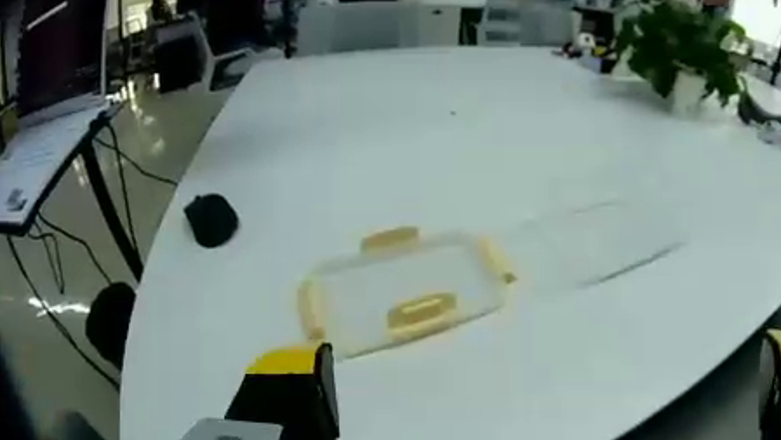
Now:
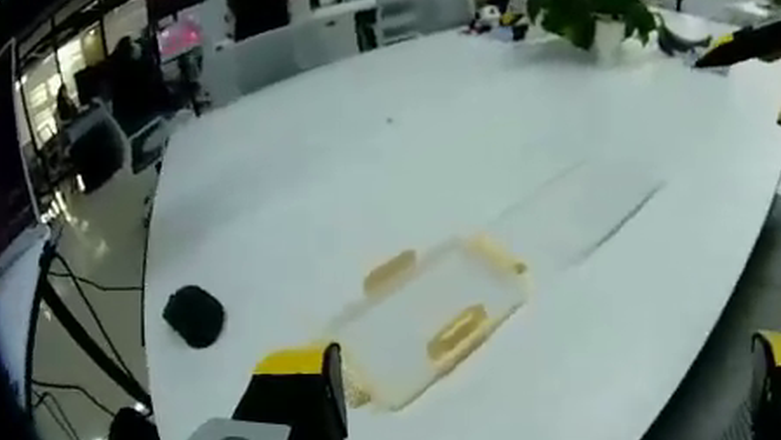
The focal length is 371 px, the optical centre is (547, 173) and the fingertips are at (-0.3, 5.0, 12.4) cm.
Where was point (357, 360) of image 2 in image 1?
[326, 304]
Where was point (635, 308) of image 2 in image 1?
[608, 350]
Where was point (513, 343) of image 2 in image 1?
[482, 340]
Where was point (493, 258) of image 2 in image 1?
[490, 261]
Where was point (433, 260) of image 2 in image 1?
[434, 244]
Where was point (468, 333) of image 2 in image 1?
[432, 315]
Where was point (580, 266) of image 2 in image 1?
[575, 293]
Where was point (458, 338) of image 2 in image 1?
[420, 316]
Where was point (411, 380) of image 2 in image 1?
[365, 337]
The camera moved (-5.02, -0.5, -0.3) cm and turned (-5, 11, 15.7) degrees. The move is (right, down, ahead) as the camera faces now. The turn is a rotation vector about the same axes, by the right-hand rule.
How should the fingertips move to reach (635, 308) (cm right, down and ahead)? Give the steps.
Match in image 1: (608, 350)
Lens distortion: noticeable, but triangulation still works here
Corrected for the turn = (608, 350) rotated by (5, -11, -15.7) degrees = (575, 296)
Disparity in x = 575 - 635 = -60 px
Pixels from centre = 575 - 547 = 28 px
Depth = (focal length * move right - pixels from centre * move ahead) / disparity = (371 * (-5.02) - 28 * (-0.3)) / (-60) = (-1862.42 - (-8.4)) / (-60) = -1854.02 / (-60) = 30.9 cm
Right of the camera ≈ 7.9 cm
Down from the camera ≈ 12.1 cm
Offset = (right, down, depth) - fingertips = (7.9, 12.1, 30.9) - (-0.3, 5.0, 12.4) = (8.2, 7.1, 18.5) cm
Between the fingers? no
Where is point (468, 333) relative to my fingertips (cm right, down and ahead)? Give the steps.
Match in image 1: (432, 315)
Lens distortion: noticeable, but triangulation still works here
Corrected for the turn = (432, 315) rotated by (5, -11, -15.7) degrees = (396, 324)
Disparity in x = 396 - 468 = -72 px
Pixels from centre = 396 - 547 = -151 px
Depth = (focal length * move right - pixels from centre * move ahead) / disparity = (371 * (-5.02) - (-151) * (-0.3)) / (-72) = (-1862.42 - 45.3) / (-72) = -1907.72 / (-72) = 26.5 cm
Right of the camera ≈ -6.1 cm
Down from the camera ≈ 12.4 cm
Offset = (right, down, depth) - fingertips = (-6.1, 12.4, 26.5) - (-0.3, 5.0, 12.4) = (-5.8, 7.4, 14.1) cm
Between the fingers? no
